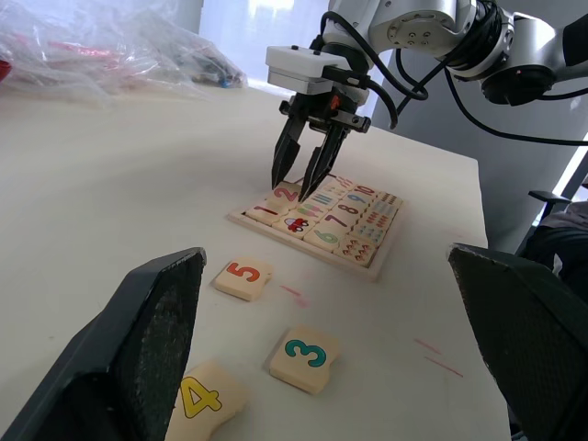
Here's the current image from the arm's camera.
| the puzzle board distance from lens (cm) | 32 |
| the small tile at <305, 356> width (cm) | 3 |
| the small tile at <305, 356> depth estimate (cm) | 18 |
